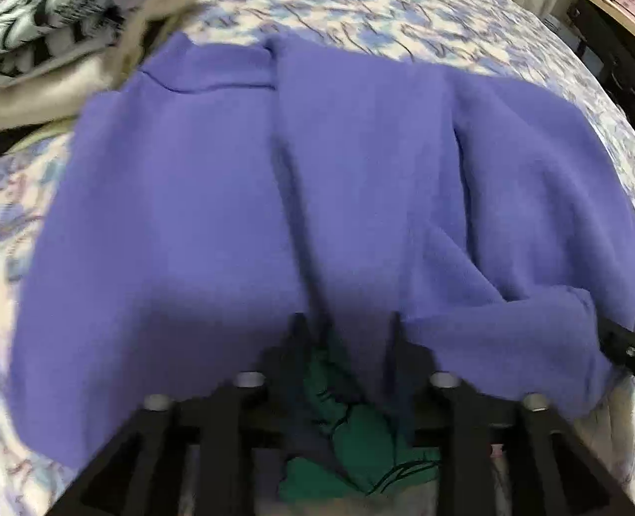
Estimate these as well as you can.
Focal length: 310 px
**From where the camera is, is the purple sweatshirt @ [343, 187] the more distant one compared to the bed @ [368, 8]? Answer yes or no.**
no

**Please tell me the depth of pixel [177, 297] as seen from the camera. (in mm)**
127 mm

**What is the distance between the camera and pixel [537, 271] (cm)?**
13.4 cm

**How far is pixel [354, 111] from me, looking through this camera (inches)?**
6.2 in

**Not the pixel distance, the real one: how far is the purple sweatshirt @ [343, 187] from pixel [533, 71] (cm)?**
43.1 cm

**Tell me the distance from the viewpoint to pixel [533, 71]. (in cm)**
31.1 cm

